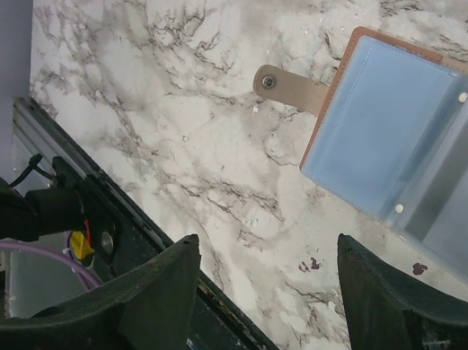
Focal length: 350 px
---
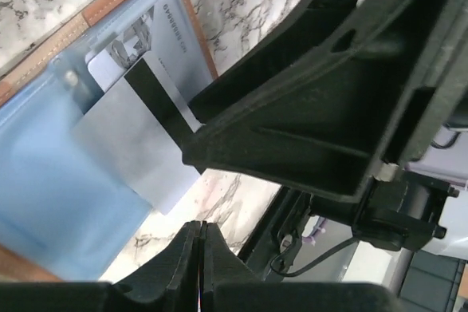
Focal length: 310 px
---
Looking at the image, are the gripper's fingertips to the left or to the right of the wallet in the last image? right
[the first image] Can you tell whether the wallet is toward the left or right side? right
